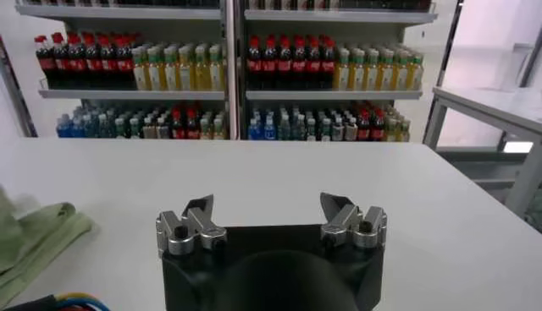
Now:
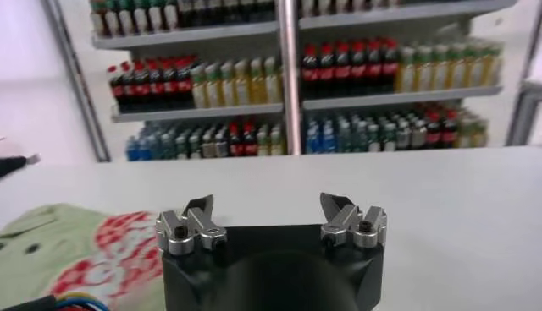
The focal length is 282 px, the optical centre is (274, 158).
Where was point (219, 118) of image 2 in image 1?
[161, 102]
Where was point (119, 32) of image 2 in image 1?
[51, 0]
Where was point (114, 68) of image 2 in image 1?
[44, 38]
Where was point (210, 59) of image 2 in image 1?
[153, 40]
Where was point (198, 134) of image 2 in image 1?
[139, 117]
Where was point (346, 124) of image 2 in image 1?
[287, 116]
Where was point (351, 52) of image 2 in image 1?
[294, 48]
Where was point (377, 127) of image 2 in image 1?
[315, 121]
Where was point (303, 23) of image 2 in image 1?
[248, 14]
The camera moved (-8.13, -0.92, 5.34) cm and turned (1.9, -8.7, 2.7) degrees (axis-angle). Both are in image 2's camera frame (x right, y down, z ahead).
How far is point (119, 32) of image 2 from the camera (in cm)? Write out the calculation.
In image 1: (51, 0)
Lens distortion: small
Corrected for the turn = (51, 0) rotated by (-1.9, 8.7, -2.7) degrees = (110, 35)
Shift in x = 110 - 119 = -9 px, too small to triangulate
Depth: about 134.5 cm
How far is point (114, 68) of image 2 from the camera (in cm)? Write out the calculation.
In image 1: (44, 38)
Lens distortion: small
Corrected for the turn = (44, 38) rotated by (-1.9, 8.7, -2.7) degrees = (106, 69)
Shift in x = 106 - 114 = -8 px, too small to triangulate
Depth: about 141.6 cm
